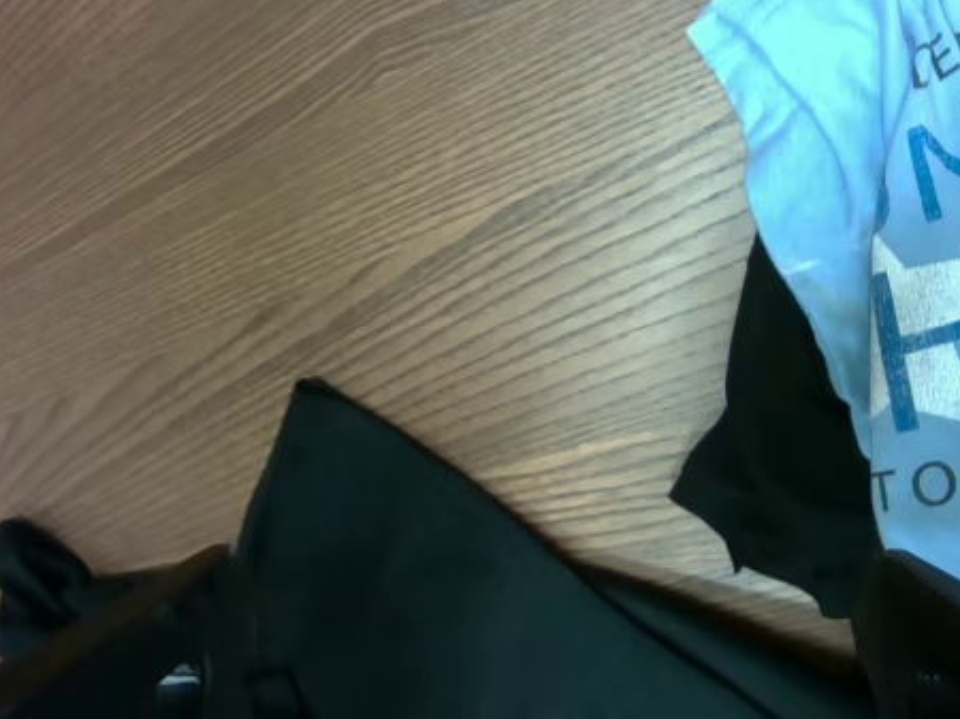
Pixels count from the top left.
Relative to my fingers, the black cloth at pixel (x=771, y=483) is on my right.
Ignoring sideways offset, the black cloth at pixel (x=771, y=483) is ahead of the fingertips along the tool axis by 16.2 cm.
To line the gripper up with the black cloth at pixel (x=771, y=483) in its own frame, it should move 8.8 cm to the right and 10.4 cm down.
